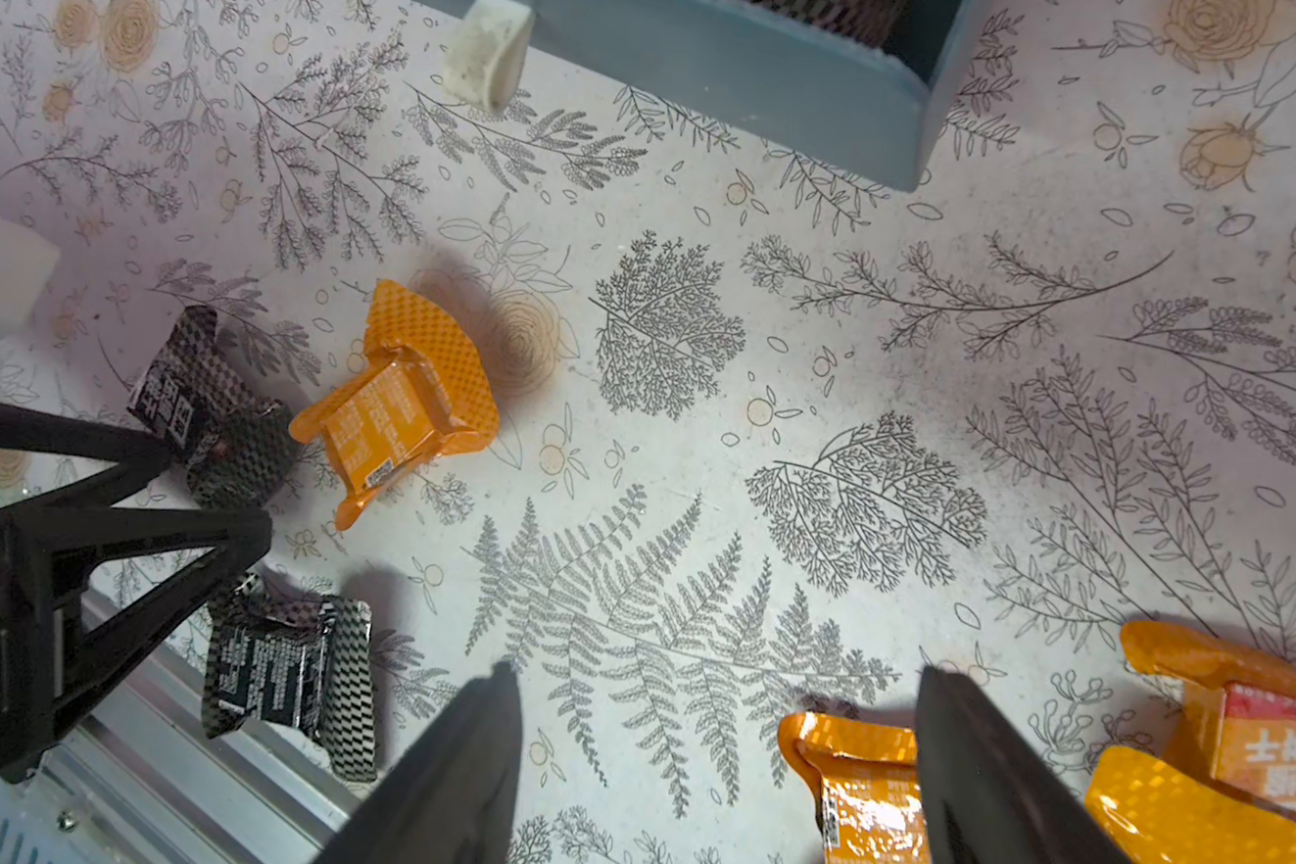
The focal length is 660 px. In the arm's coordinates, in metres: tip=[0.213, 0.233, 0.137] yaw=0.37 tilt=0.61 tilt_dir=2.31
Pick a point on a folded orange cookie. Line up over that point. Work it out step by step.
Folded orange cookie: at (861, 826)
Spot straight below the gripper: (807, 548)
Gap right in the image ≈ 0.017 m
Gap up in the image ≈ -0.071 m
Image right, in the arm's axes = (cos(yaw), sin(yaw)) = (cos(0.37), sin(0.37)) = (0.932, 0.362)
Image up, in the arm's axes = (-sin(yaw), cos(yaw)) = (-0.362, 0.932)
Move = gap right × image right + gap up × image up = 0.017 × (0.932, 0.362) + (-0.071) × (-0.362, 0.932) = (0.042, -0.060) m
New position = tip + move = (0.213, 0.233) + (0.042, -0.060) = (0.255, 0.173) m
Length of the move = √(0.042² + (-0.060)²) = 0.073 m
Lined up before moving (within 0.02 m)? 0.073 ≥ 0.02, so no
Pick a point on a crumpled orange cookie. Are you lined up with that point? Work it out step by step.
Crumpled orange cookie: at (1250, 798)
Spot straight below the gripper: (807, 548)
Gap right in the image ≈ 0.115 m
Gap up in the image ≈ -0.048 m
Image right, in the arm's axes = (cos(yaw), sin(yaw)) = (cos(0.37), sin(0.37)) = (0.932, 0.362)
Image up, in the arm's axes = (-sin(yaw), cos(yaw)) = (-0.362, 0.932)
Move = gap right × image right + gap up × image up = 0.115 × (0.932, 0.362) + (-0.048) × (-0.362, 0.932) = (0.125, -0.003) m
New position = tip + move = (0.213, 0.233) + (0.125, -0.003) = (0.338, 0.230) m
Length of the move = √(0.125² + (-0.003)²) = 0.125 m
Lined up (within 0.02 m)? 0.125 ≥ 0.02, so no
